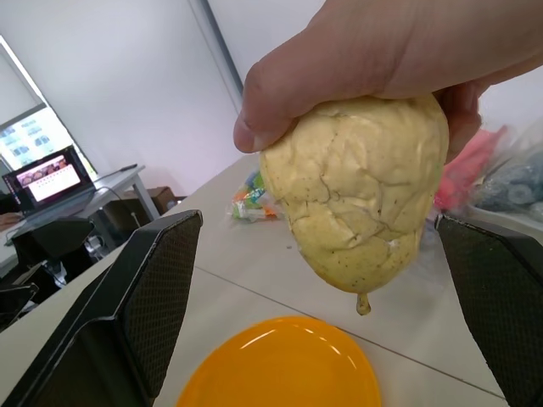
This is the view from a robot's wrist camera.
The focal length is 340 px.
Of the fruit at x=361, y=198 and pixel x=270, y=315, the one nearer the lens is the fruit at x=361, y=198.
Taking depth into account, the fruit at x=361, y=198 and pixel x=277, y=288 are 14.7 in apart.
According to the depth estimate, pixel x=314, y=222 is 4.0 in from the camera.
